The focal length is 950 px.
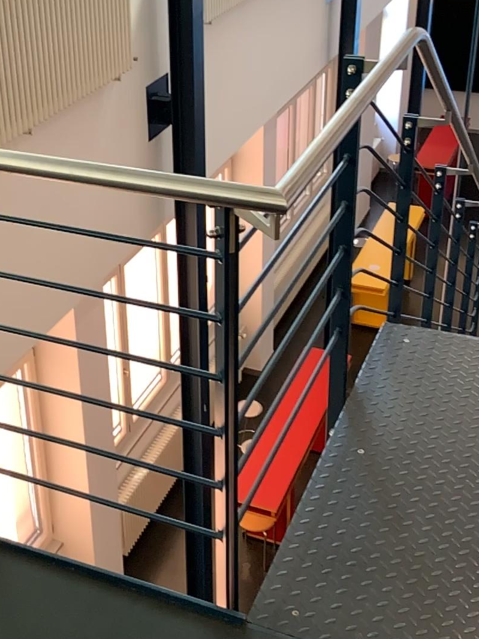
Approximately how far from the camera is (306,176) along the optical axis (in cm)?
167

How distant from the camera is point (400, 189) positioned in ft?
11.3

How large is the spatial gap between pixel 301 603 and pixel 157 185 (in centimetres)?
101

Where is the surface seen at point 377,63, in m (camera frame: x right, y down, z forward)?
(0.34, -0.62, 2.30)

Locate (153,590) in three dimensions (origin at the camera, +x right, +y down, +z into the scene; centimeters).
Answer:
(-19, 59, 214)

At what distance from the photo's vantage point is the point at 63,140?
459 centimetres

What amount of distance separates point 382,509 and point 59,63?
115 inches

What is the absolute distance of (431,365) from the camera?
9.44 feet

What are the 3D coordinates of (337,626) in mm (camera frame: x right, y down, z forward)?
(201, 629, 2045)

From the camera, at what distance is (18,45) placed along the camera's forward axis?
409 cm

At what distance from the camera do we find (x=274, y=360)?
2130 mm

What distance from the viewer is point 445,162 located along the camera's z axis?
11.7 ft

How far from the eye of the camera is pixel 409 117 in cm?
339

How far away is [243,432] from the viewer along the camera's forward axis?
82.0 inches
